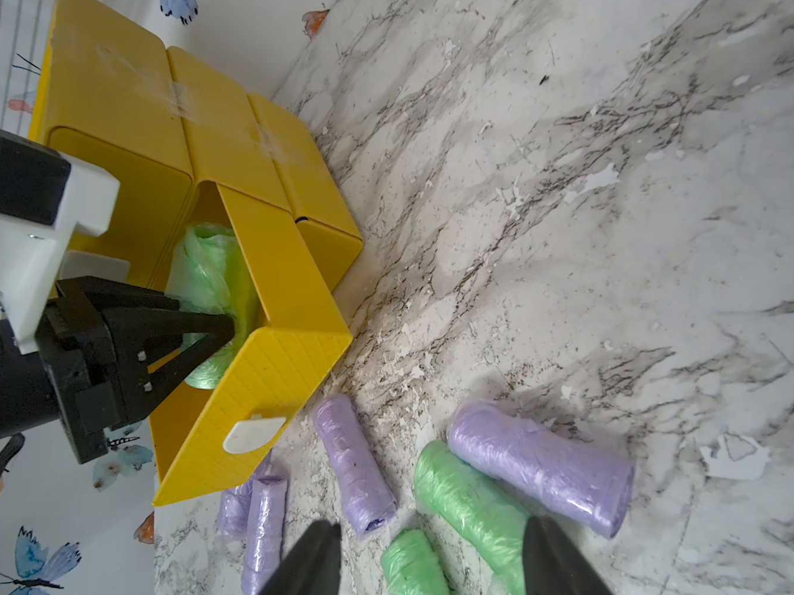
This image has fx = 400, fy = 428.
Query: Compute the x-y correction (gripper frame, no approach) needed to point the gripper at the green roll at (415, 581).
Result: The move is 0.5 cm to the left and 17.5 cm down.
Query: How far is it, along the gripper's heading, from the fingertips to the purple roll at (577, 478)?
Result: 8.2 cm forward.
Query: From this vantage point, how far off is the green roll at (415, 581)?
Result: About 26.3 cm.
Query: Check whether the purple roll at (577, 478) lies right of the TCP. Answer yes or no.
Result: yes
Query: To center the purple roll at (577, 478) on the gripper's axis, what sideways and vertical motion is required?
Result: The in-plane displacement from the gripper axis to the purple roll at (577, 478) amounts to 7.7 cm to the right and 6.6 cm down.
